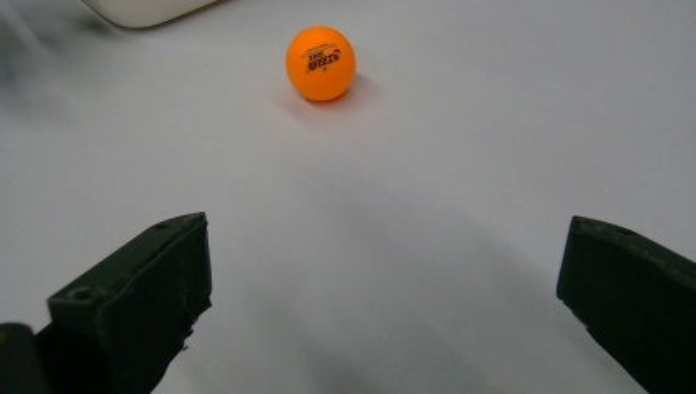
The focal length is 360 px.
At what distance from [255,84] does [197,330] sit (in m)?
0.155

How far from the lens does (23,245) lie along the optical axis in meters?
0.162

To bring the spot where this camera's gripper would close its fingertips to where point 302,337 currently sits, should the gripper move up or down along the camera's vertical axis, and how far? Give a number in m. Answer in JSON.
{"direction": "down", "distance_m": 0.045}

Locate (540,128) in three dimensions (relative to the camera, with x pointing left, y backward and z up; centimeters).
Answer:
(-10.4, -19.1, 3.7)

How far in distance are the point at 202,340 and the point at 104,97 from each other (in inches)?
7.19

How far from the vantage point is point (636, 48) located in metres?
0.233

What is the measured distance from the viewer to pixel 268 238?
0.158 meters

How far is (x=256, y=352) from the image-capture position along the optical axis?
12.9cm

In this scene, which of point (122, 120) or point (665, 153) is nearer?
point (665, 153)

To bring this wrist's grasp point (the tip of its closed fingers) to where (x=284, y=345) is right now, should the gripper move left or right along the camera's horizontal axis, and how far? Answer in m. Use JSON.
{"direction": "left", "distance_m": 0.032}

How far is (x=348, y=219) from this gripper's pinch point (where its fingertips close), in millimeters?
51

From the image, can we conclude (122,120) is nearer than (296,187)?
No

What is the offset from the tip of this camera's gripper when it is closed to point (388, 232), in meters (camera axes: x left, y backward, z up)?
(-0.009, -0.045, -0.009)

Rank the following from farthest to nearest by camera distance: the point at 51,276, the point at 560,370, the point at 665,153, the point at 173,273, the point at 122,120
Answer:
the point at 122,120, the point at 665,153, the point at 51,276, the point at 560,370, the point at 173,273

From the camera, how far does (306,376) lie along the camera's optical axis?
0.123 metres

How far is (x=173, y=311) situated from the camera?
0.063 meters

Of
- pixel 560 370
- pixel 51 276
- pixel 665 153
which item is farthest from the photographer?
pixel 665 153

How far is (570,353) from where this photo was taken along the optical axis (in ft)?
0.404

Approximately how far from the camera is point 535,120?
0.642ft

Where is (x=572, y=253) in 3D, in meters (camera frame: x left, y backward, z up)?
(-0.054, -0.085, -0.014)

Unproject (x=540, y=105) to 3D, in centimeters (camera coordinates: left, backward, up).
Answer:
(-11.1, -20.3, 5.2)

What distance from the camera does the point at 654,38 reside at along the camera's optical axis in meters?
0.239

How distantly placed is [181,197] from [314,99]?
0.091 metres

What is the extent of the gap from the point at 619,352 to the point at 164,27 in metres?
0.334

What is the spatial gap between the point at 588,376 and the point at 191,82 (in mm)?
255

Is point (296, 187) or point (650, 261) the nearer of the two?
point (650, 261)

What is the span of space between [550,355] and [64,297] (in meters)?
0.138
